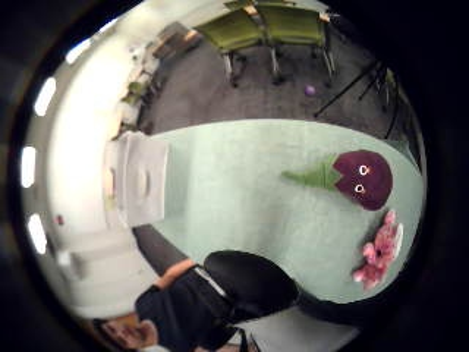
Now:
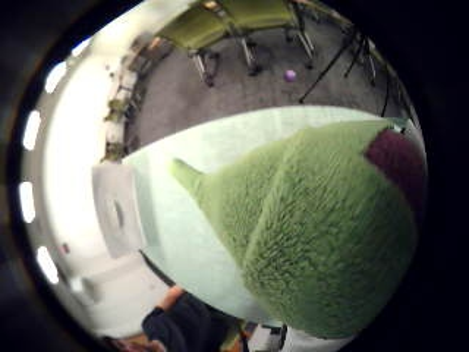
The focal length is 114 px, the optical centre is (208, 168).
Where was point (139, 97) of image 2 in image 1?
[160, 84]
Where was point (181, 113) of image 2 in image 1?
[201, 107]
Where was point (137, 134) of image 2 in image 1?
[152, 120]
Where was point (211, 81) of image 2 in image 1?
[236, 82]
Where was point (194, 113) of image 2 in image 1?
[214, 109]
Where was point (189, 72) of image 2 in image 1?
[215, 70]
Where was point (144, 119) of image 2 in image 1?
[161, 107]
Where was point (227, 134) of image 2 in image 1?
[273, 126]
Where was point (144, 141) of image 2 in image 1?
[159, 128]
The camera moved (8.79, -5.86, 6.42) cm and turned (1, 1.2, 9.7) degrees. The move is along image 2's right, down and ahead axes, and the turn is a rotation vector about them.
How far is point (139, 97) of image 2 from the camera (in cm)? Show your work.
Match in image 1: (160, 84)
Lens distortion: too large to triangulate
Depth ≈ 200.3 cm
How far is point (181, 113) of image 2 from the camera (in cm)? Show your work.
Match in image 1: (201, 107)
Lens distortion: too large to triangulate
Depth ≈ 126.0 cm
